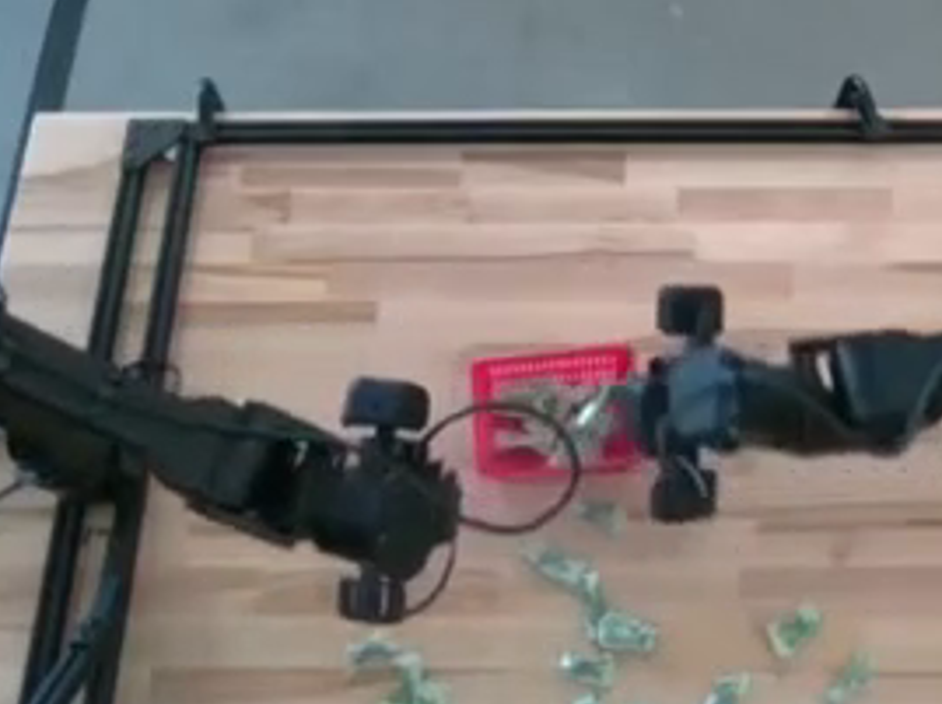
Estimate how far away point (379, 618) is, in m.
0.841
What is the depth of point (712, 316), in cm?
89.2
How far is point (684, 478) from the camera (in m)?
0.874
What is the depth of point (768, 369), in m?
0.747
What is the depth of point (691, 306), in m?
0.873
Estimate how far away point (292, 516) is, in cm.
73.1
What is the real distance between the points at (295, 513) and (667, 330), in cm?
31.6
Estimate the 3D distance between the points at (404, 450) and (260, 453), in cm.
18.0
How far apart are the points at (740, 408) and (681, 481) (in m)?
0.153
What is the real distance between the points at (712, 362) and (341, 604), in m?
0.347
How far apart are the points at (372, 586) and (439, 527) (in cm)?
8.3
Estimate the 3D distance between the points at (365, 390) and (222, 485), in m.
0.194
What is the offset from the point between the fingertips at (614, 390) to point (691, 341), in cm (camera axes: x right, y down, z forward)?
5.9, -4.5, -6.6
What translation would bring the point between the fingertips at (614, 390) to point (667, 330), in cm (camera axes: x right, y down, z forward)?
3.8, -5.4, -8.1
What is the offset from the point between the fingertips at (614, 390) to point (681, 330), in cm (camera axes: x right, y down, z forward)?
4.9, -5.4, -8.6
